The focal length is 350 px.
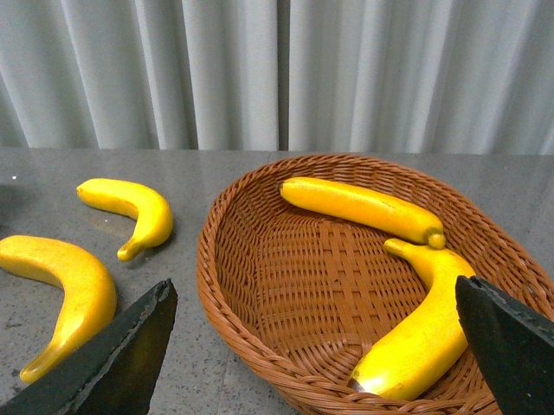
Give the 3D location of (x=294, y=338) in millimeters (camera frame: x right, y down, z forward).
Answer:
(13, 98, 264)

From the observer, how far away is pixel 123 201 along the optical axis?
414 millimetres

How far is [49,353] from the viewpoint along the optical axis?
0.229 metres

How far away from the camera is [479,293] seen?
88mm

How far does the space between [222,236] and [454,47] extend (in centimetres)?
53.6

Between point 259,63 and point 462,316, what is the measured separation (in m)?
0.565

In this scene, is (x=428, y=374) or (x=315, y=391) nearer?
(x=315, y=391)

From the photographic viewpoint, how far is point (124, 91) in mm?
625

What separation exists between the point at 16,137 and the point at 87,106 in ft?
0.543

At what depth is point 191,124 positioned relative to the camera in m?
0.661

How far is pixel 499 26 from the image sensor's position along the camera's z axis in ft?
1.830

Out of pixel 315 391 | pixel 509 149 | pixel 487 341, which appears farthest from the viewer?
pixel 509 149

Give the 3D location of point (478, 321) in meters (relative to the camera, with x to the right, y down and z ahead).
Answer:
(0.053, 0.029, 0.090)

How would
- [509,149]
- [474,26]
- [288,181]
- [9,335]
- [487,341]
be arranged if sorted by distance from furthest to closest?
[509,149], [474,26], [288,181], [9,335], [487,341]

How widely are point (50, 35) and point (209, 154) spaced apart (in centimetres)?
33.7

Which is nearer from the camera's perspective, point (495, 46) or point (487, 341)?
point (487, 341)

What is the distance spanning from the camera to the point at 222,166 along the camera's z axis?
1.915 feet

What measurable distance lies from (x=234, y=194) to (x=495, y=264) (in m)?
0.244

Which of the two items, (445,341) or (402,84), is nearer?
(445,341)

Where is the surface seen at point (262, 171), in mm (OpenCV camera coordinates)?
(-17, -47, 401)

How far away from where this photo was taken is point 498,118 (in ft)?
2.012

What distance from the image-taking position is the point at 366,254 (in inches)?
13.89

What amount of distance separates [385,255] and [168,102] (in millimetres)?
475
